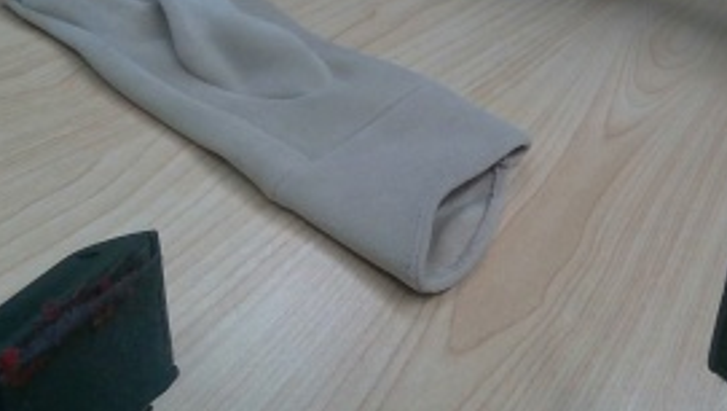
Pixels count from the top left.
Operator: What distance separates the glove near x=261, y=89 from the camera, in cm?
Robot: 23.4 centimetres
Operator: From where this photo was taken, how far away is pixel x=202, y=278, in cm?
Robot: 16.4 centimetres
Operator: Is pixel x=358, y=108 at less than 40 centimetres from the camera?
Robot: yes
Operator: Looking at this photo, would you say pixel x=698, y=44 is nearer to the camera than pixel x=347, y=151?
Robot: no
